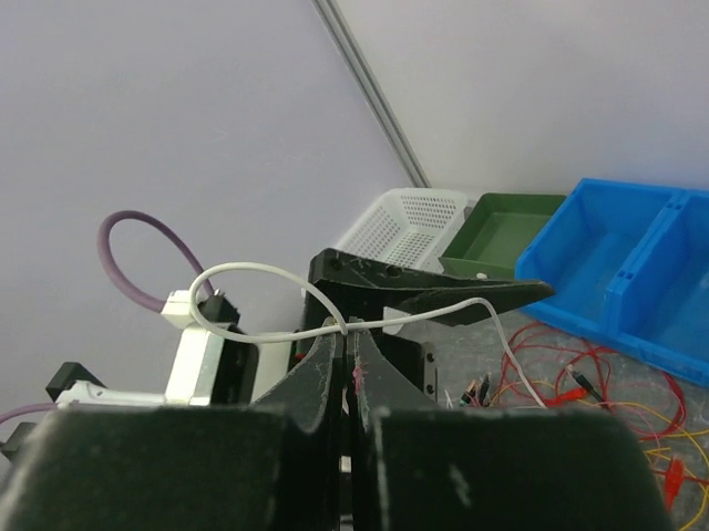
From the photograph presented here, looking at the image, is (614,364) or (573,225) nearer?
(614,364)

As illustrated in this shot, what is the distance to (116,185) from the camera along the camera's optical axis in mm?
711

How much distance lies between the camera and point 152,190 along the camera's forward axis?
0.74m

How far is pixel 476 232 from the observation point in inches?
36.15

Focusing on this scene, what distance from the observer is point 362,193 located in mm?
1028

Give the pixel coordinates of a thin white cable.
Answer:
(332, 328)

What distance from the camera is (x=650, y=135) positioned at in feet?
2.11

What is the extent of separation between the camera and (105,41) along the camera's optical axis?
659 millimetres

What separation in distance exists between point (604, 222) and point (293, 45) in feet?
2.19

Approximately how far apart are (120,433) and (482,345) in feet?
2.50

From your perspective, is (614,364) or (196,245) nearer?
(614,364)

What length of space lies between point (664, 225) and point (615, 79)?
22.1cm

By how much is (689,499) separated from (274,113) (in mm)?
855

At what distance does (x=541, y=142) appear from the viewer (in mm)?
785

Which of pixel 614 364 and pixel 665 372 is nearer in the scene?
pixel 665 372

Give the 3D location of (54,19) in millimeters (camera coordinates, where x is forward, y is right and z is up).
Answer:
(618, -429, 357)

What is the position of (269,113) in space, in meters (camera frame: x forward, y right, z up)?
(0.845, -0.161, 0.300)

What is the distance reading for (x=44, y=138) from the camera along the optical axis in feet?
2.10
